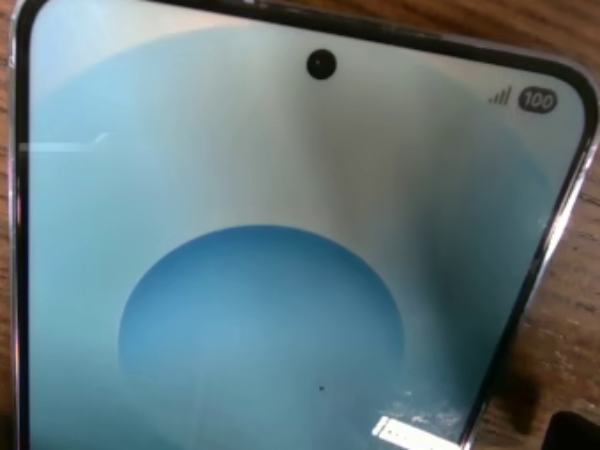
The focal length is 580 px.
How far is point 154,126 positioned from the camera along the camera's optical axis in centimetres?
7.4

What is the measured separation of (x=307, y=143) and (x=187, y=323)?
33 millimetres

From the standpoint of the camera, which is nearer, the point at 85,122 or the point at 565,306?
the point at 85,122

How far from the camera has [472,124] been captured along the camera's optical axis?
78mm

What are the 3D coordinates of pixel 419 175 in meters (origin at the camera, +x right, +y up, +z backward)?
(0.016, 0.007, -0.080)

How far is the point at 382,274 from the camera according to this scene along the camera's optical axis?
8.5 cm

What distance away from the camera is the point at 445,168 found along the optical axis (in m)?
0.08

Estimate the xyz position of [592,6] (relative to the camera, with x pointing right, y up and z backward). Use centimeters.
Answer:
(3.8, 2.8, -7.6)

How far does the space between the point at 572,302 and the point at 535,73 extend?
0.127ft

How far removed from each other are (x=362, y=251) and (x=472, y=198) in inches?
0.67

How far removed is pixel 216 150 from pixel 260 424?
0.05 metres

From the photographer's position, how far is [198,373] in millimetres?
89

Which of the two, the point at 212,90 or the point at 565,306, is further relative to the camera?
the point at 565,306

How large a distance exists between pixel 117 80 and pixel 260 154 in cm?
2.1

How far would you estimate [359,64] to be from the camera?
7.3 centimetres

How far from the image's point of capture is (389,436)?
3.85 inches

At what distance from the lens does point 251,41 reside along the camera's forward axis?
0.07 m

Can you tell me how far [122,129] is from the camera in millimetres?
74

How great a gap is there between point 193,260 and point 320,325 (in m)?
0.02

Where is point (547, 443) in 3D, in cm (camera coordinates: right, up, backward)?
(4.1, -3.6, -9.5)
